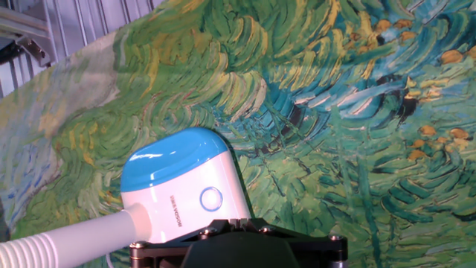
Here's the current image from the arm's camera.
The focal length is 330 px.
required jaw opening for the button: 1 in.
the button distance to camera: 14 in.
